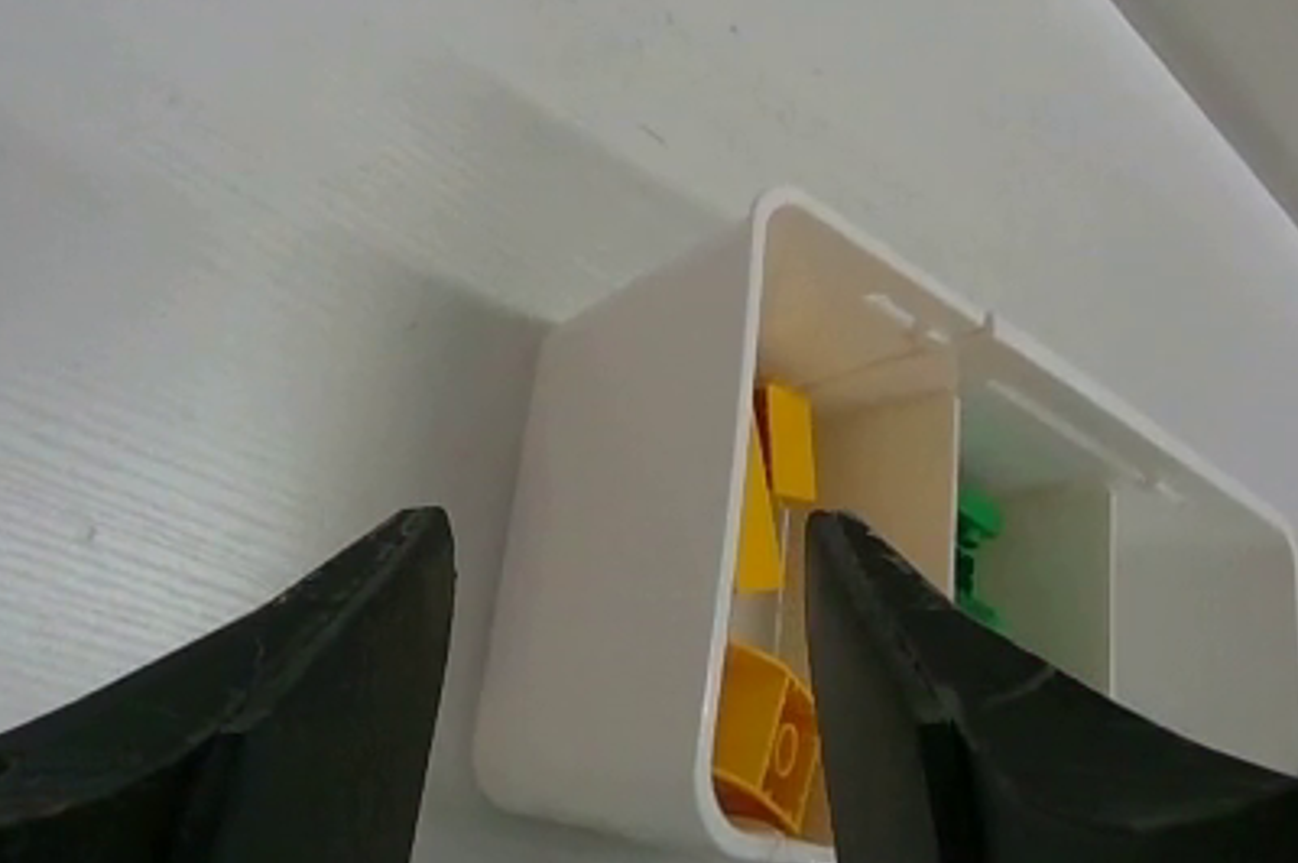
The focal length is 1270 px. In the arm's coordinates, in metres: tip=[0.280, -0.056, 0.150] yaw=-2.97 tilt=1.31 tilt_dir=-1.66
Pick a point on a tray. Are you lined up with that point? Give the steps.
Tray: pixel (627, 543)
Going straight down, the gripper lands at: (145, 651)
Error right in the image ≈ 0.078 m
Error up in the image ≈ 0.025 m
Image right, in the arm's axes = (cos(yaw), sin(yaw)) = (cos(-2.97), sin(-2.97)) = (-0.985, -0.171)
Image up, in the arm's axes = (-sin(yaw), cos(yaw)) = (0.171, -0.985)
Move = error right × image right + error up × image up = 0.078 × (-0.985, -0.171) + 0.025 × (0.171, -0.985) = (-0.073, -0.038) m
Target = tip + move = (0.280, -0.056) + (-0.073, -0.038) = (0.207, -0.094) m
Length of the move = √((-0.073)² + (-0.038)²) = 0.082 m
Lined up (within 0.02 m)? 0.082 ≥ 0.02, so no
